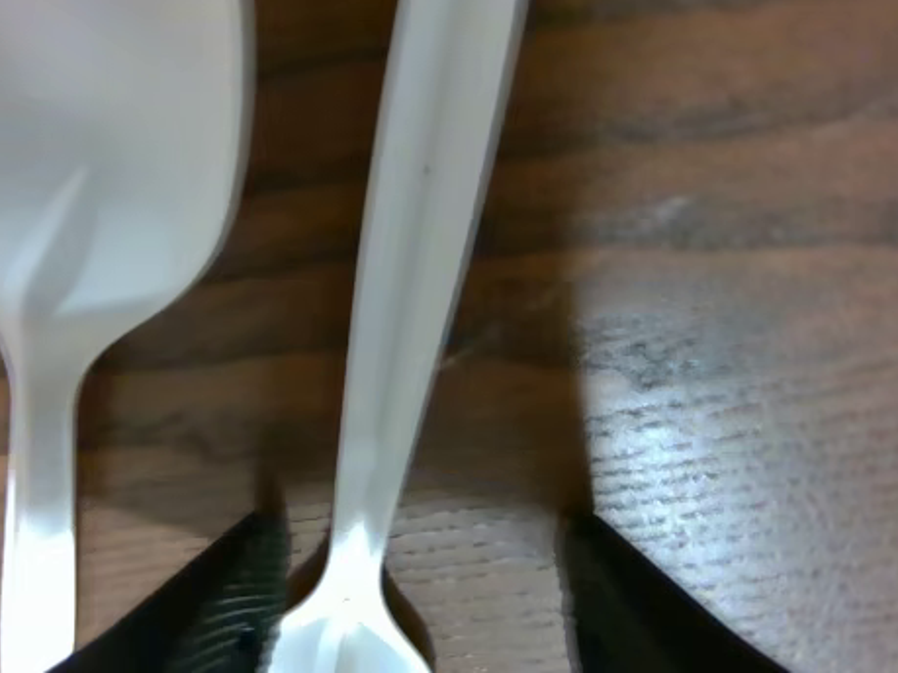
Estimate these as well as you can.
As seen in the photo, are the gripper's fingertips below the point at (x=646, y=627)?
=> no
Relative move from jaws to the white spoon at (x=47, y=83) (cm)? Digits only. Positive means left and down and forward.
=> [3.3, -6.6, -0.8]
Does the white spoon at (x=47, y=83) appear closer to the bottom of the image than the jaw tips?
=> no
